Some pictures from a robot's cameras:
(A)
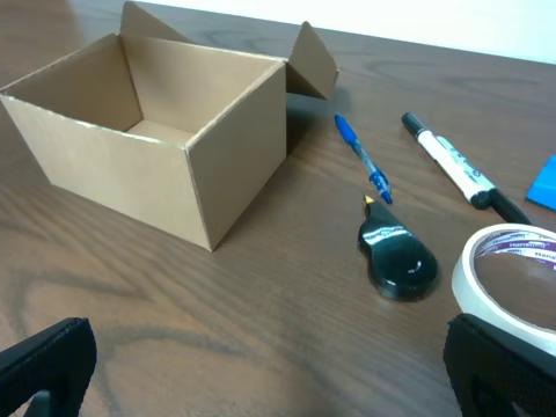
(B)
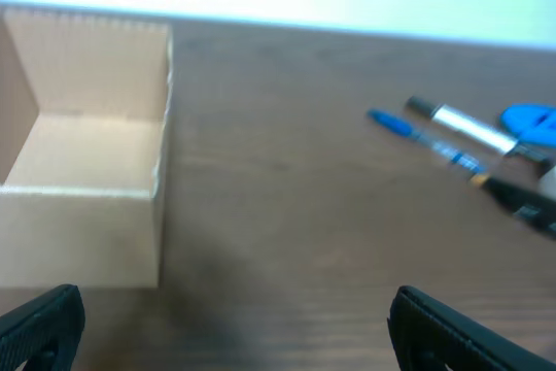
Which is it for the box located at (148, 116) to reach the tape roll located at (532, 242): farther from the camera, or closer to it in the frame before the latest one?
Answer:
closer
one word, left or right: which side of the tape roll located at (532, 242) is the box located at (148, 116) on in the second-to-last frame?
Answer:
left
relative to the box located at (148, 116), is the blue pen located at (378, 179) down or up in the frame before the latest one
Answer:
down
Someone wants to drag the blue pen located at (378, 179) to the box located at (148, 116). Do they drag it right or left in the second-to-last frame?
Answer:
left
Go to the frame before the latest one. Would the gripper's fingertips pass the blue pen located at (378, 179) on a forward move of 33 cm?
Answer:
yep
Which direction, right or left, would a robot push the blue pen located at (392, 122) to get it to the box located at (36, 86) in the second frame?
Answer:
left
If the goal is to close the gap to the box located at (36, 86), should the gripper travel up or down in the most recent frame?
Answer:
up
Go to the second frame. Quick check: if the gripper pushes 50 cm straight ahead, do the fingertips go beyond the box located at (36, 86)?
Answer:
yep
